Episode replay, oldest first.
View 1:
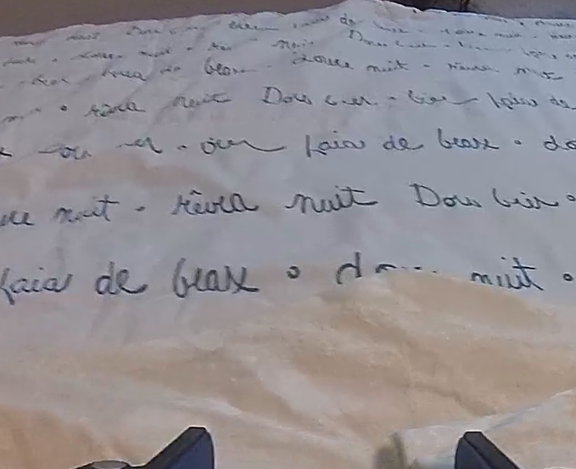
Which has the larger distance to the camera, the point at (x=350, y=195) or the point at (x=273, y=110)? the point at (x=273, y=110)
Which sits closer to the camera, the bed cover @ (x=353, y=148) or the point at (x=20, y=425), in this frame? the point at (x=20, y=425)
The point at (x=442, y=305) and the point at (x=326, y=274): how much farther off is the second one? ~50 millimetres
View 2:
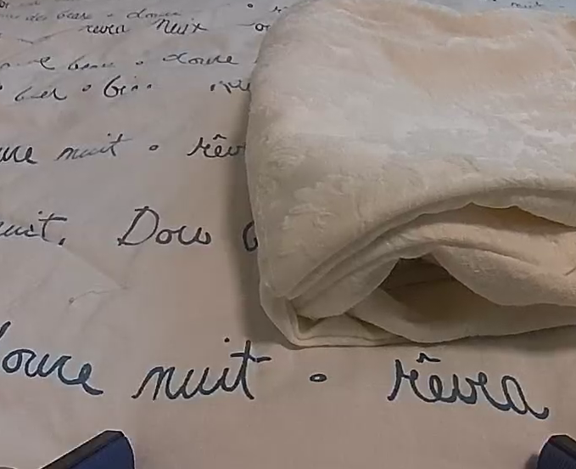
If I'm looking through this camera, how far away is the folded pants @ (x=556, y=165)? ~148 millimetres
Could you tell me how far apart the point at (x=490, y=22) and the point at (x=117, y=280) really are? ~211 millimetres
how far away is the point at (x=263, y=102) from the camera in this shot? ~216 millimetres
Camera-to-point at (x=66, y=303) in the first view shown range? ~253 millimetres
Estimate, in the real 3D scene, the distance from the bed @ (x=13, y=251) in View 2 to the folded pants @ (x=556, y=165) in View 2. ~178 millimetres
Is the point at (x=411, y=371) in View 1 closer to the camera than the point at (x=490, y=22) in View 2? yes
